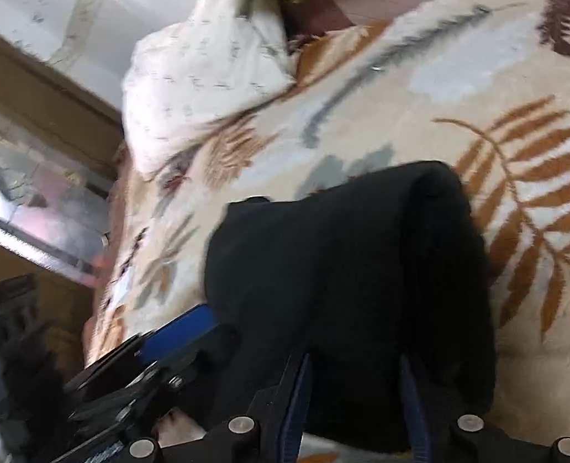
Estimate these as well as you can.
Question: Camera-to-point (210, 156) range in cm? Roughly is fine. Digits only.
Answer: 50

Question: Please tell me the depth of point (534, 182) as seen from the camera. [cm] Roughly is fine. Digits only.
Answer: 14

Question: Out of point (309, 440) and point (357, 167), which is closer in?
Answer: point (309, 440)

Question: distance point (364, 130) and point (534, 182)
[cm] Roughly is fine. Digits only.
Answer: 15

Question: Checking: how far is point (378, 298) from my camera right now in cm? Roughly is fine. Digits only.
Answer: 12

